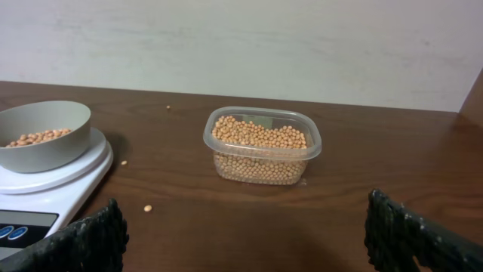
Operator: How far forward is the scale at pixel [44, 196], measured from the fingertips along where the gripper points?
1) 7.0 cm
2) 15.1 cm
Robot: 2
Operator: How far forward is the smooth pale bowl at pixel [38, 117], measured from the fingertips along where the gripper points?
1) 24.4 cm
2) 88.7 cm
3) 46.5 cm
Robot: 1
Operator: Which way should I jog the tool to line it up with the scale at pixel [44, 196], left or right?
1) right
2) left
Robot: 2
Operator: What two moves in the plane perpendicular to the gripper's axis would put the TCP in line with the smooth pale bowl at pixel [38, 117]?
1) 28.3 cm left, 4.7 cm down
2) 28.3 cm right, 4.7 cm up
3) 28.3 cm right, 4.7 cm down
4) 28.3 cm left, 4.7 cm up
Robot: 1
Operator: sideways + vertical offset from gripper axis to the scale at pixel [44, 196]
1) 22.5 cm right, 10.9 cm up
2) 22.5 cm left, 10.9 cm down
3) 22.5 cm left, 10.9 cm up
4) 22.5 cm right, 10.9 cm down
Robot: 2
